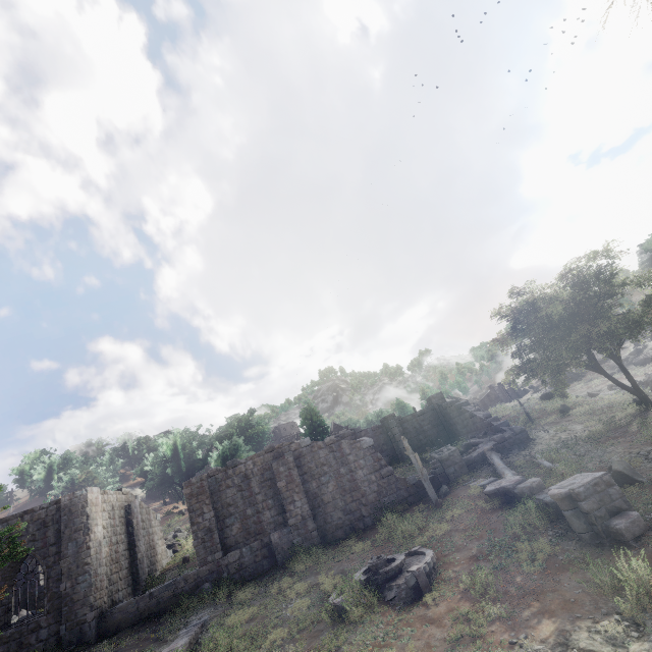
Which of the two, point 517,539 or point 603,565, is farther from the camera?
point 517,539

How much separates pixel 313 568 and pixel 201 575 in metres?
6.28

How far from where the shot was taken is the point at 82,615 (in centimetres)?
1542

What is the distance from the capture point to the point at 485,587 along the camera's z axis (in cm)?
943

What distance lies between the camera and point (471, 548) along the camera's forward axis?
1189cm

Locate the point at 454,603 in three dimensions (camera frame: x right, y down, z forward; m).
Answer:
(3.70, 7.96, 9.35)

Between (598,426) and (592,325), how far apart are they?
5480 millimetres

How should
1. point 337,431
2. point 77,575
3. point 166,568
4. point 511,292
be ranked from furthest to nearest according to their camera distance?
point 337,431
point 166,568
point 511,292
point 77,575

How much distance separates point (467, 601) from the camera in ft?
30.4

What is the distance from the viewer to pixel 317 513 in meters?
18.3

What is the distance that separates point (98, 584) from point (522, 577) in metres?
19.4

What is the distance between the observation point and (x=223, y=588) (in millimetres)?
15336

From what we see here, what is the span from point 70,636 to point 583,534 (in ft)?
71.3

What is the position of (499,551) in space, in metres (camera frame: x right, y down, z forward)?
(5.86, 7.61, 11.00)

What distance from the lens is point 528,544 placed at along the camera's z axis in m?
10.6

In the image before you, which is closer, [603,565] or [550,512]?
[603,565]

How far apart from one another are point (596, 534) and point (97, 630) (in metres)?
21.3

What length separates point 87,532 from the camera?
16.9m

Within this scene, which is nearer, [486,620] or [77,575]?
[486,620]

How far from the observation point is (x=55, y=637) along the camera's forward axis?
15211 millimetres

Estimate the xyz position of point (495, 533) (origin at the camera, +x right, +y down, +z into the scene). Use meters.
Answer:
(6.28, 7.67, 12.06)

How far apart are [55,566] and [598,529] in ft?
76.8

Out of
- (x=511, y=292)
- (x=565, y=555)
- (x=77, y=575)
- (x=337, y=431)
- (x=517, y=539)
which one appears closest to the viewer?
(x=565, y=555)
